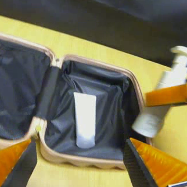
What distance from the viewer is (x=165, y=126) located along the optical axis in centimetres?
50.1

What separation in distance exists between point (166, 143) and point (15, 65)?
0.435m

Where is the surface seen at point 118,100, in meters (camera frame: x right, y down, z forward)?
(0.065, 0.021, 0.487)

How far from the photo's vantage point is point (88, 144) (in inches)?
13.42

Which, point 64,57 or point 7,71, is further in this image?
point 64,57

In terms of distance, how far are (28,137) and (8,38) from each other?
294mm

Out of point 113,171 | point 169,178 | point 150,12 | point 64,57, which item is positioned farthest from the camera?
point 150,12

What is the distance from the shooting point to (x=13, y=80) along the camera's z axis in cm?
34.3

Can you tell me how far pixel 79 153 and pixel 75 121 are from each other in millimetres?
84

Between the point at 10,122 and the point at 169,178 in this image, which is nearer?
the point at 169,178

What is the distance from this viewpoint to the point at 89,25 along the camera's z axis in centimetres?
61.7

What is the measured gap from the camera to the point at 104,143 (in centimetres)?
36.3

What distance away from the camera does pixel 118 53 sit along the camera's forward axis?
70.2 centimetres

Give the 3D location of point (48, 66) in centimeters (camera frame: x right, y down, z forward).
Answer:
(-10.4, -6.9, 41.1)

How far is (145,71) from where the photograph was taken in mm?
682

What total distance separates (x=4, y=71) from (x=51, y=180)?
0.258 m

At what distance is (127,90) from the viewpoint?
19.28 inches
